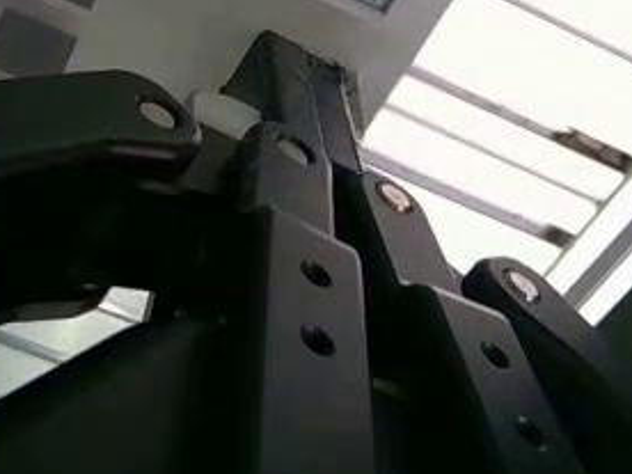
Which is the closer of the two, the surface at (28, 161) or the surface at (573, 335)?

The surface at (28, 161) is the nearer one.

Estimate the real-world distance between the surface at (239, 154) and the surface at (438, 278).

Roughly 3.1 centimetres in a straight line.

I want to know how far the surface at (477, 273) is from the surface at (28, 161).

Around 6.1 centimetres.

